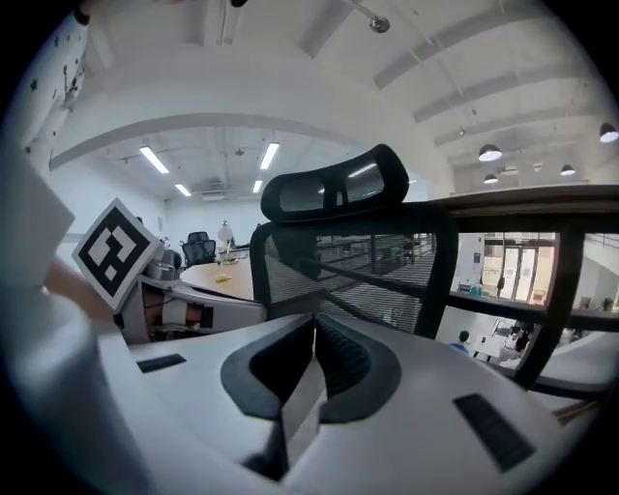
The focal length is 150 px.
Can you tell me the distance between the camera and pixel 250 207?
17.630 ft

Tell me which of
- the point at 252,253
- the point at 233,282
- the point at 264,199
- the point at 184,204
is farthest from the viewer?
the point at 184,204

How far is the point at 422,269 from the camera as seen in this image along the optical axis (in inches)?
9.75

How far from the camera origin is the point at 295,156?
4161mm

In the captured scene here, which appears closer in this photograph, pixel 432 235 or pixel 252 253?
pixel 432 235

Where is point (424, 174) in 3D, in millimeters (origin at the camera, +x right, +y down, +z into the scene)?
(2658, -1656, 2771)

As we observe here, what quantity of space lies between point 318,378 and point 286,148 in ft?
15.31

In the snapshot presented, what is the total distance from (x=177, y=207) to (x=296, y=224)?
21.146 ft

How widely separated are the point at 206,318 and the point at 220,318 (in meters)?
0.01

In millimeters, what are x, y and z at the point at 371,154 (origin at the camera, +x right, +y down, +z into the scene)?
(136, -204, 287)

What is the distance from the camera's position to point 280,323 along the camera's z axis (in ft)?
0.28

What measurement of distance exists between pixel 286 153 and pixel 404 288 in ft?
15.45

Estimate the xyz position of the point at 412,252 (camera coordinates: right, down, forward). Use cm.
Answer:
(20.1, 1.7, 25.8)

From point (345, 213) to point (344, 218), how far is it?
14mm

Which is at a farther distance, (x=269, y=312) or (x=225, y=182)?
(x=225, y=182)

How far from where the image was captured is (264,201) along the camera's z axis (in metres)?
0.38

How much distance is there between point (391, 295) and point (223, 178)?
5981 millimetres

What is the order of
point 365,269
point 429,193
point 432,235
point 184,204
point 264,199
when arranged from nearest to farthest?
point 432,235 < point 365,269 < point 264,199 < point 429,193 < point 184,204

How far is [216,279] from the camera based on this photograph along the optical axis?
0.71m

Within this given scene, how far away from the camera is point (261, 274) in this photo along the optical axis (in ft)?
1.41

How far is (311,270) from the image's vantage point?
37.0cm

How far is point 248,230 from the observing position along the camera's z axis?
538.4 cm
